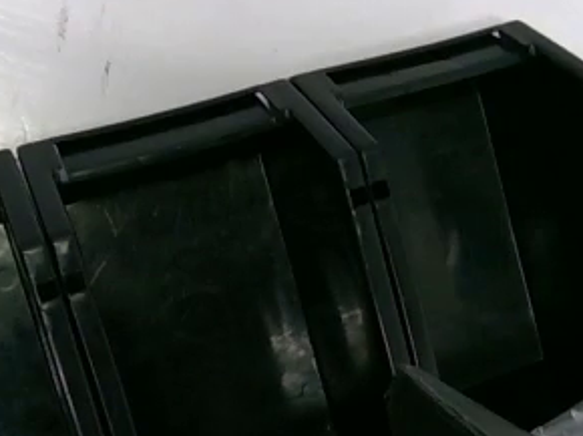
Identify whichever of pixel (43, 215) and pixel (155, 236) lies farther from the camera.
Answer: pixel (155, 236)
From the camera, how far is pixel (352, 256)? [centimeters]
Answer: 31
How far off is pixel (167, 31) from whoever took this picture? [centimeters]
Answer: 36
Checking: how far is pixel (372, 63) from my camera right now? [centimeters]
Answer: 35
Please report the distance between the lens and pixel (354, 388). [centimeters]
Answer: 34
